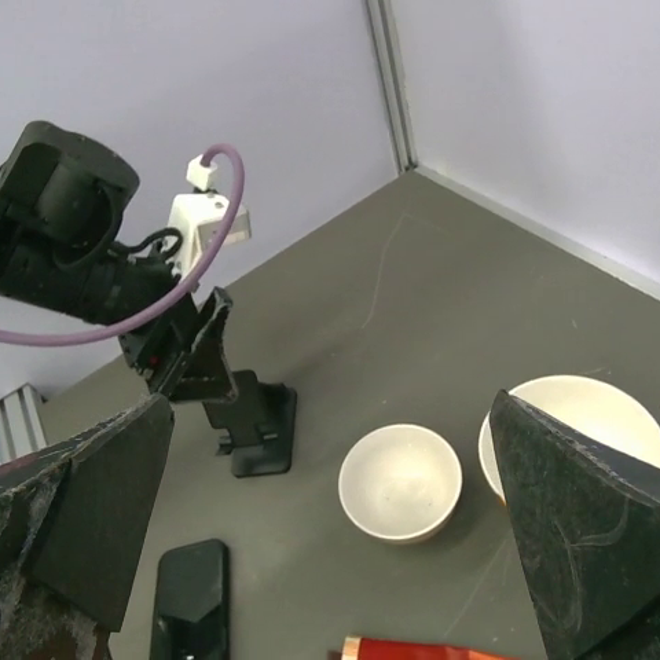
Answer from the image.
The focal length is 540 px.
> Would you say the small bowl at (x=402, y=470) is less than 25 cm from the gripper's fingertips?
no
